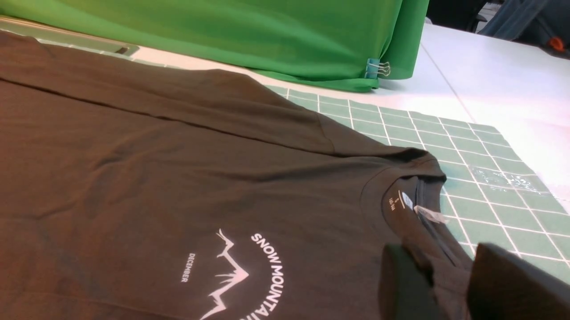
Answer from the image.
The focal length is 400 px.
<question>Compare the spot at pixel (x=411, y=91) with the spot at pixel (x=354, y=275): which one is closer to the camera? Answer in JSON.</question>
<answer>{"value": "spot at pixel (x=354, y=275)"}</answer>
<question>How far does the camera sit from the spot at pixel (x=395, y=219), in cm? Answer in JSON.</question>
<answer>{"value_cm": 35.7}</answer>
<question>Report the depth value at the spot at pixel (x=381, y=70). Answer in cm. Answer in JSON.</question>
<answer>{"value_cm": 60.5}</answer>
